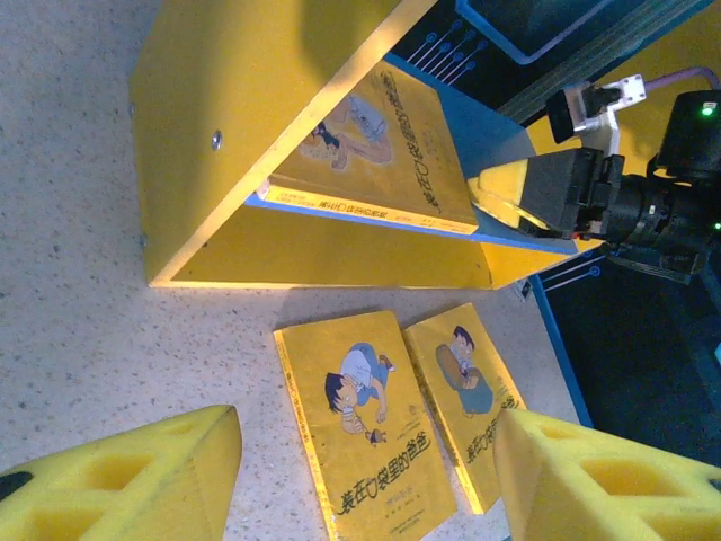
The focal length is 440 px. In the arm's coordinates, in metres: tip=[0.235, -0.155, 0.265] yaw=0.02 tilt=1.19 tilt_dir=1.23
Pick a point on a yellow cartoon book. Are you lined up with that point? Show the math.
Yellow cartoon book: pixel (364, 422)
Spot straight below the gripper: (80, 504)
Gap right in the picture ≈ 0.207 m
Gap up in the picture ≈ 0.080 m
Picture right, in the arm's axes = (cos(yaw), sin(yaw)) = (cos(0.02), sin(0.02)) = (1.000, 0.020)
Picture up, in the arm's axes = (-sin(yaw), cos(yaw)) = (-0.020, 1.000)
Move = gap right × picture right + gap up × picture up = 0.207 × (1.000, 0.020) + 0.080 × (-0.020, 1.000) = (0.205, 0.084) m
Goal = tip + move = (0.235, -0.155) + (0.205, 0.084) = (0.440, -0.071) m
Distance to move = √(0.205² + 0.084²) = 0.222 m
Lined up (within 0.02 m)? 0.222 ≥ 0.02, so no
